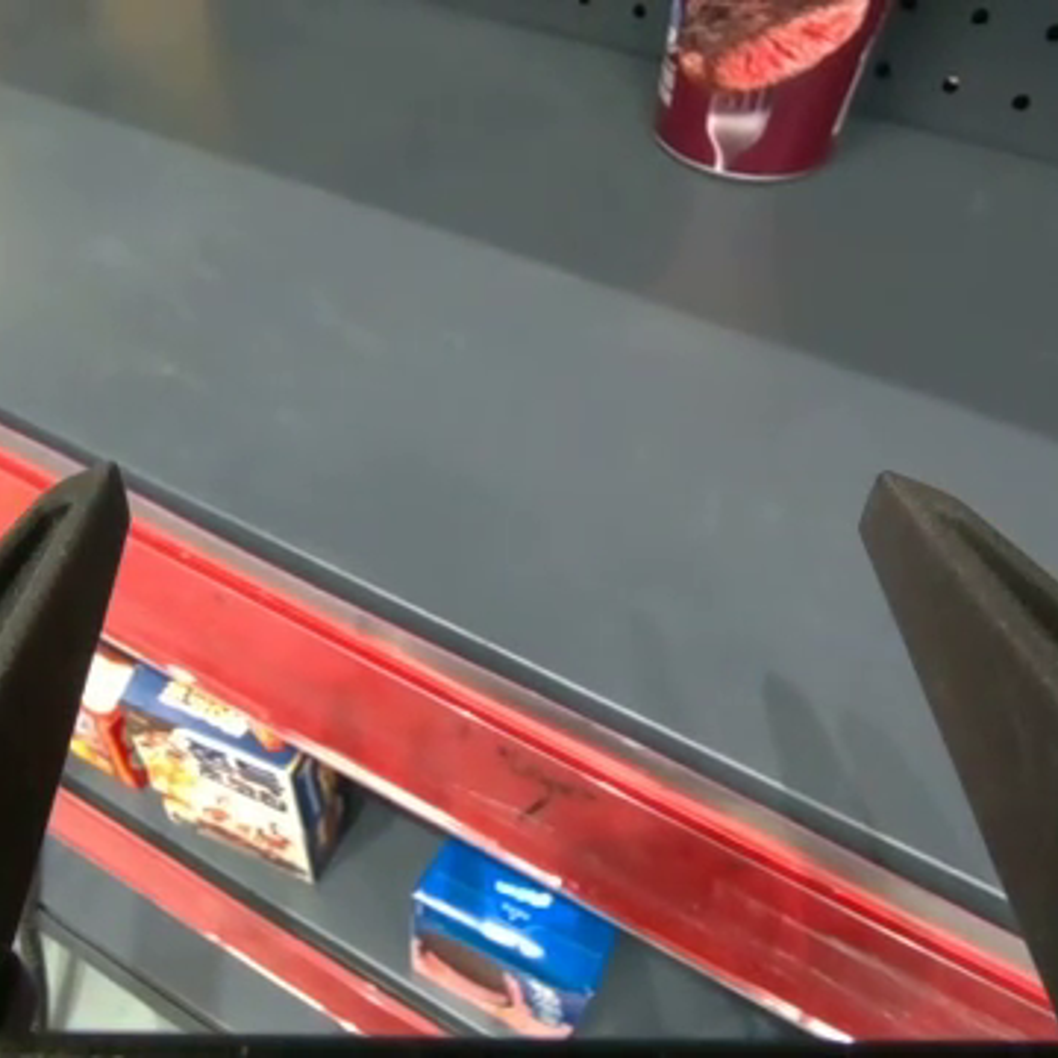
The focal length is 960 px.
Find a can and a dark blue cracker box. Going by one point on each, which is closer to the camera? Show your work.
Can: at (768, 57), depth ≈ 34.2 cm
Dark blue cracker box: at (512, 944), depth ≈ 47.0 cm
Depths: 34.2 < 47.0
Answer: can
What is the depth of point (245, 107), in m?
0.408
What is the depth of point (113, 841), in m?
0.655
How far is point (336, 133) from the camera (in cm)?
39.6
